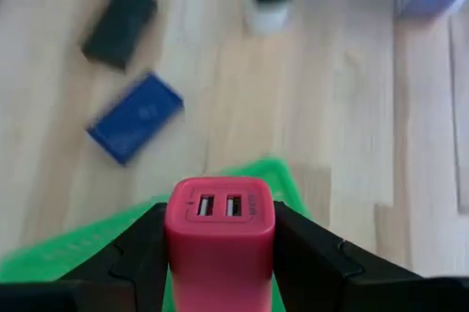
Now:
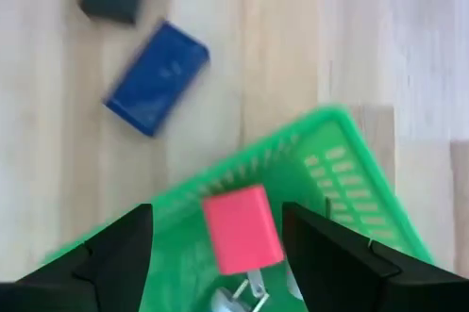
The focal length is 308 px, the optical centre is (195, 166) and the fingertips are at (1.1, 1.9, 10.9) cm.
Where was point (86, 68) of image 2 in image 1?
[76, 99]
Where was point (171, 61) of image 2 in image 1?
[151, 104]
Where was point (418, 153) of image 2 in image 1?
[348, 209]
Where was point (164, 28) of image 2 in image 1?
[149, 78]
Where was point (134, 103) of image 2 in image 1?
[114, 133]
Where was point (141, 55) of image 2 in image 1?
[127, 96]
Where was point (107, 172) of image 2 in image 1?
[78, 189]
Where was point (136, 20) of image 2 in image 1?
[126, 66]
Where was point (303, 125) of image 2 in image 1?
[250, 171]
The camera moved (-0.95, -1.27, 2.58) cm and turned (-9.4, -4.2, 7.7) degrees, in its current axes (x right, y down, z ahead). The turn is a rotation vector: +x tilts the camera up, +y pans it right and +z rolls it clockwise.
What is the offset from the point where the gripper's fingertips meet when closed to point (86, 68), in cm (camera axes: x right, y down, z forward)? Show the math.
In image 1: (76, 99)
Lens distortion: small
With the camera's turn undone = (76, 99) rotated by (9.4, 4.2, -7.7) degrees = (85, 62)
Shift in y = 62 - 68 = -6 px, too small to triangulate
Depth ≈ 21.0 cm
Right of the camera = (x - centre x) * depth / focal length = (86 - 195) * 21.0 / 308 = -7.4 cm
Down from the camera = (y - centre y) * depth / focal length = (68 - 166) * 21.0 / 308 = -6.7 cm
From the fingertips = (right, down, depth) - fingertips = (-7.4, -6.7, 21.0) - (1.1, 1.9, 10.9) = (-8.5, -8.6, 10.1) cm
If I closed now, would that point be between the fingertips? no
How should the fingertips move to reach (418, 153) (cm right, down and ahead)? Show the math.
In image 1: (348, 209)
Lens distortion: small
With the camera's turn undone = (348, 209) rotated by (9.4, 4.2, -7.7) degrees = (378, 136)
Shift in x = 378 - 418 = -40 px
Pixels from centre = 378 - 195 = 183 px
Depth = (focal length * move right - pixels from centre * move ahead) / shift = (308 * (-0.95) - 183 * 2.58) / (-40) = (-292.6 - 472.14) / (-40) = -764.74 / (-40) = 19.1 cm
Right of the camera ≈ 14.0 cm
Down from the camera ≈ -0.8 cm
From the fingertips = (right, down, depth) - fingertips = (14.0, -0.8, 19.1) - (1.1, 1.9, 10.9) = (12.9, -2.7, 8.2) cm
If I closed now, would that point be between the fingertips? no
